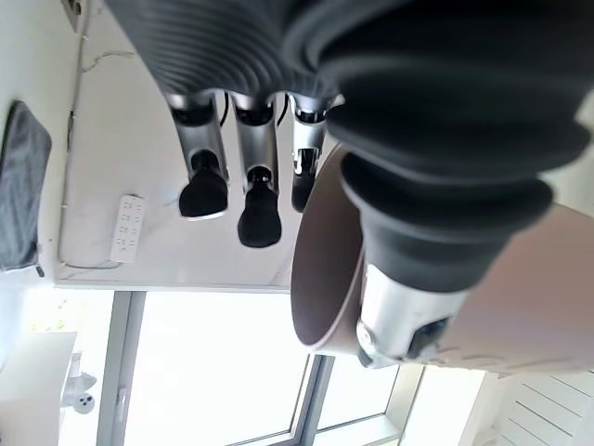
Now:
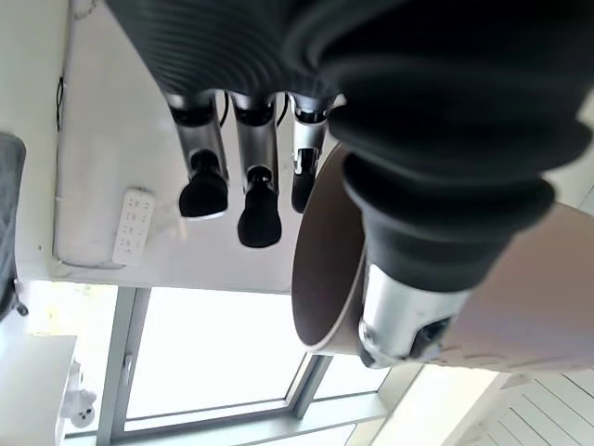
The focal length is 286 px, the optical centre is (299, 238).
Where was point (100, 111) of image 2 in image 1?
[100, 133]
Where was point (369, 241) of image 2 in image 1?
on the gripper
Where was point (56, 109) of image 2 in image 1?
[67, 132]
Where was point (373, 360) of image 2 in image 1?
on the gripper
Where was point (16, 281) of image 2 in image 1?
[37, 244]
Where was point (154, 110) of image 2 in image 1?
[142, 131]
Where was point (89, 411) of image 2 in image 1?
[90, 399]
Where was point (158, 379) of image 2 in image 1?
[154, 417]
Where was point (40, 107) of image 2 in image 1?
[58, 123]
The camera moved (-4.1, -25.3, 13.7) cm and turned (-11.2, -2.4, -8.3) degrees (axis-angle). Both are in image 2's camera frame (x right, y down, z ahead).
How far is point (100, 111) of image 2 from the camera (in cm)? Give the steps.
In image 1: (100, 133)
Lens distortion: small
Corrected for the turn = (100, 133) rotated by (11.2, 2.4, 8.3) degrees = (120, 38)
Parallax in y = 38 - 111 = -73 px
Pixels from centre = 38 - 238 = -200 px
Depth = (focal length × move down - pixels from centre × move ahead) / parallax = (286 × (-25.3) - (-200) × 13.7) / (-73) = (-7235.8 - (-2740)) / (-73) = -4495.8 / (-73) = 61.6 cm
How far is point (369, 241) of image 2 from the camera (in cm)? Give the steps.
In image 1: it moves with the camera, so can't triangulate
Estimated depth ≈ 7.1 cm
